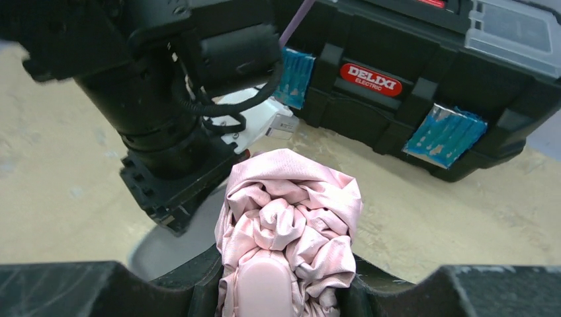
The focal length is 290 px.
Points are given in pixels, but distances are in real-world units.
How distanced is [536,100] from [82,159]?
578 mm

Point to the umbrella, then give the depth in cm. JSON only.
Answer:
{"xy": [291, 220], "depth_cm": 8.7}

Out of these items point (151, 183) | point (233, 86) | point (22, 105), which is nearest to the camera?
point (233, 86)

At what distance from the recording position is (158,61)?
0.542 ft

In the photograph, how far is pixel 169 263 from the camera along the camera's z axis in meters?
0.355

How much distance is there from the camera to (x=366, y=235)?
399mm

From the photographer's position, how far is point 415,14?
324 millimetres

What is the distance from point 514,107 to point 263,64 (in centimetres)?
30.0

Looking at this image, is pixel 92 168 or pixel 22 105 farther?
pixel 22 105

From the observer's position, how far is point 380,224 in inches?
16.16

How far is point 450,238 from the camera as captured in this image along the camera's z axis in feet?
1.346

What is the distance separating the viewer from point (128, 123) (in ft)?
0.591

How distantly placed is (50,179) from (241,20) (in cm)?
39.8

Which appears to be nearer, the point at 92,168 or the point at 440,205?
the point at 92,168

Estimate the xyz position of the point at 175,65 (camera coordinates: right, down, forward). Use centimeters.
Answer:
(-6.9, -6.1, 17.9)

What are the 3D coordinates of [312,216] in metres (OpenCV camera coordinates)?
(0.009, 0.017, 0.090)

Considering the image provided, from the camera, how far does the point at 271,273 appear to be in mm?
80

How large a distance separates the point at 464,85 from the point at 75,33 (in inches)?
13.89
